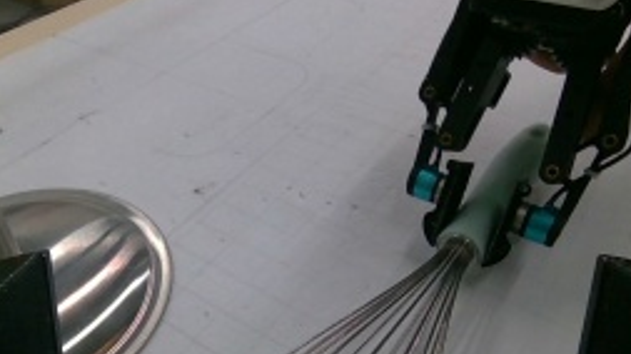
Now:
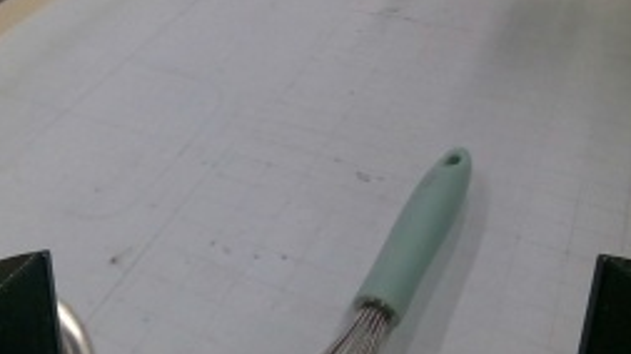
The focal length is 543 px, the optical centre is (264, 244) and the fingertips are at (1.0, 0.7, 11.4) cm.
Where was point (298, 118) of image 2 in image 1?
[377, 99]
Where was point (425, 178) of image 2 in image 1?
[508, 145]
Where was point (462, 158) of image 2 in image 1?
[542, 133]
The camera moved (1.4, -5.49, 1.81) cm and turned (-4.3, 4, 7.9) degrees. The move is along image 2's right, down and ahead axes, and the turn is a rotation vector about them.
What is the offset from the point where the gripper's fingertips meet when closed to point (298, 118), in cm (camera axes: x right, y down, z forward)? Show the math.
Match in image 1: (377, 99)
Lens distortion: small
Corrected for the turn = (377, 99) rotated by (4.3, -4, -7.9) degrees = (316, 44)
Parallax in y = 44 - 118 = -74 px
Pixels from centre = 44 - 244 = -200 px
Depth = (focal length × move down - pixels from centre × move ahead) / parallax = (543 × (-5.49) - (-200) × 1.81) / (-74) = (-2981.07 - (-362)) / (-74) = -2619.07 / (-74) = 35.4 cm
Right of the camera = (x - centre x) × depth / focal length = (298 - 264) × 35.4 / 543 = 2.2 cm
Down from the camera = (y - centre y) × depth / focal length = (118 - 244) × 35.4 / 543 = -8.2 cm
Offset = (right, down, depth) - fingertips = (2.2, -8.2, 35.4) - (1.0, 0.7, 11.4) = (1.2, -8.9, 24.0) cm
Between the fingers? no
